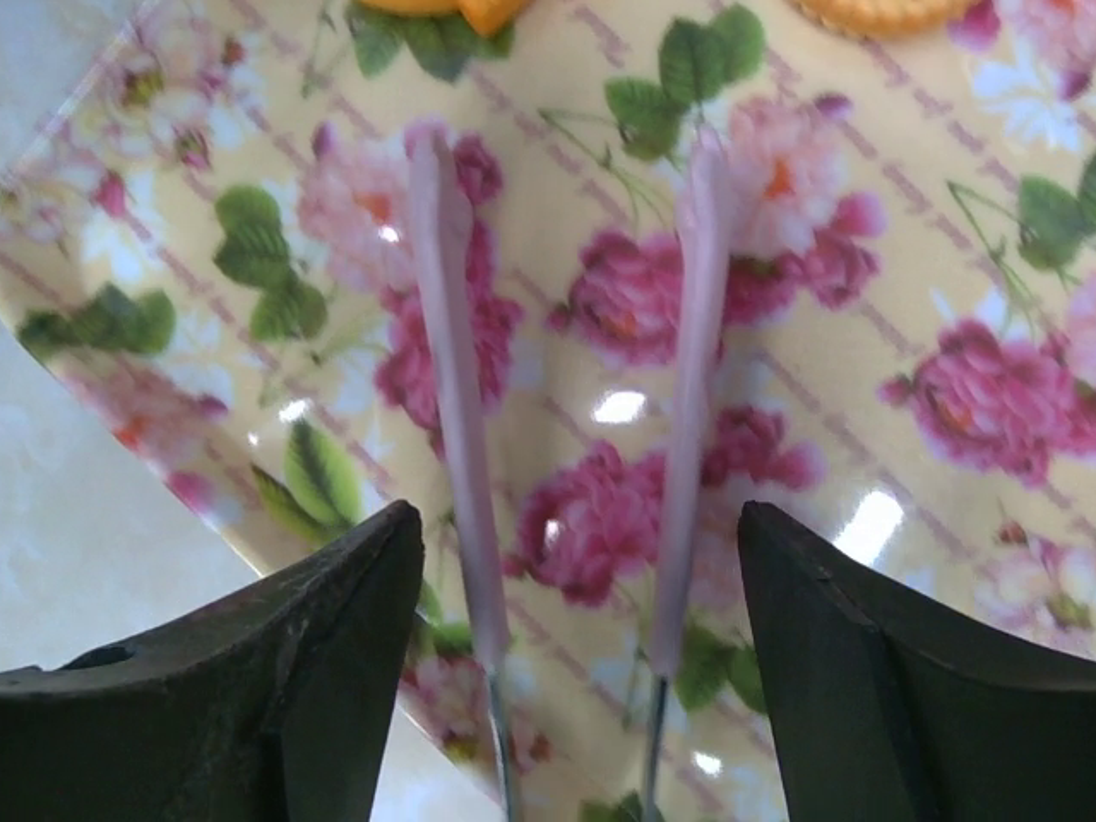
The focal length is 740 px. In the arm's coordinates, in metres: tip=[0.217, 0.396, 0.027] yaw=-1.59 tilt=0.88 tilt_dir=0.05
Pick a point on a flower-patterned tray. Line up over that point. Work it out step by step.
Flower-patterned tray: pixel (1019, 384)
Going straight down, the gripper lands at: (588, 514)
Gap right in the picture: about 0.087 m
Gap up in the picture: about 0.027 m
Picture right, in the arm's axes = (cos(yaw), sin(yaw)) = (cos(-1.59), sin(-1.59)) = (-0.019, -1.000)
Picture up, in the arm's axes = (-sin(yaw), cos(yaw)) = (1.000, -0.019)
Move = gap right * picture right + gap up * picture up = 0.087 * (-0.019, -1.000) + 0.027 * (1.000, -0.019) = (0.025, -0.088) m
Target = tip + move = (0.217, 0.396) + (0.025, -0.088) = (0.242, 0.308) m
Distance to move = sqrt(0.025^2 + (-0.088)^2) = 0.091 m
Lined up to begin with (within 0.02 m)? 0.091 >= 0.02, so no
